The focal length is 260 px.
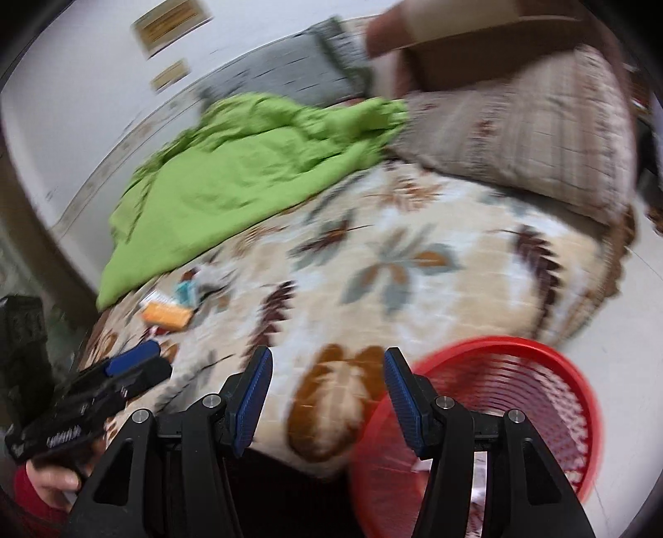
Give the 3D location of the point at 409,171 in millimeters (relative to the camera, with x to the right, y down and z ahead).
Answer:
(176, -246, 487)

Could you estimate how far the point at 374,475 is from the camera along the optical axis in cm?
15.8

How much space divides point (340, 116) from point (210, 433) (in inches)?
27.67

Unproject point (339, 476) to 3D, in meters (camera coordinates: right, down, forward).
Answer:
(0.011, 0.178, 0.190)

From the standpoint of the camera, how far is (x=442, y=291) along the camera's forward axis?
0.260 meters

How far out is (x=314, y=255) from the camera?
422mm

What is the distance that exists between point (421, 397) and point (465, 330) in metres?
0.177

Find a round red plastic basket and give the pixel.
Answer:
(550, 400)

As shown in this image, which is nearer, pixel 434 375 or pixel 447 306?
pixel 434 375

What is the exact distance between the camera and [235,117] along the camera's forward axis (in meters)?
0.685

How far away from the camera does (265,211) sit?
63.8 cm

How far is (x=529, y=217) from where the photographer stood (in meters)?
0.263

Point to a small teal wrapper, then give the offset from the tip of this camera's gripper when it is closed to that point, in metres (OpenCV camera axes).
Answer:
(187, 292), offset (-0.273, -0.024, 0.312)

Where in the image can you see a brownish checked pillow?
[526, 137]

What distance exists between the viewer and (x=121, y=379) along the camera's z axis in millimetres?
111

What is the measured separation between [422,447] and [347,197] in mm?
538

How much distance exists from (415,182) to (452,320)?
328 mm

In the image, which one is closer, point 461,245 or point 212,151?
point 461,245

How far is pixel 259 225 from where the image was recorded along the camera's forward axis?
2.085 ft

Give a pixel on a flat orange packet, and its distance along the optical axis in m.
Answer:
(168, 317), 0.410 m

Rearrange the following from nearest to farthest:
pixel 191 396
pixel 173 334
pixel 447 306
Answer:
pixel 447 306 < pixel 191 396 < pixel 173 334
